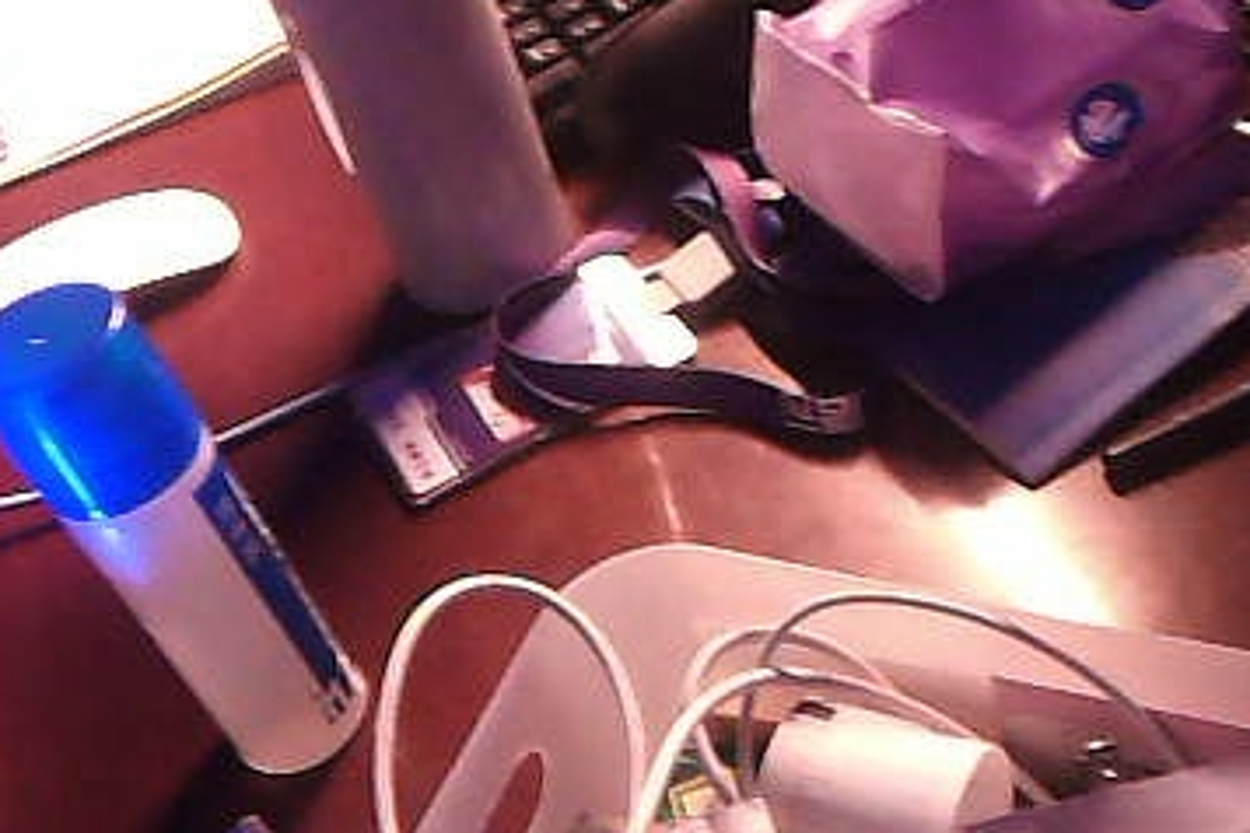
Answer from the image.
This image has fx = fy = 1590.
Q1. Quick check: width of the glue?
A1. roughly 38 millimetres

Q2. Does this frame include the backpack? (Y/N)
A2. N

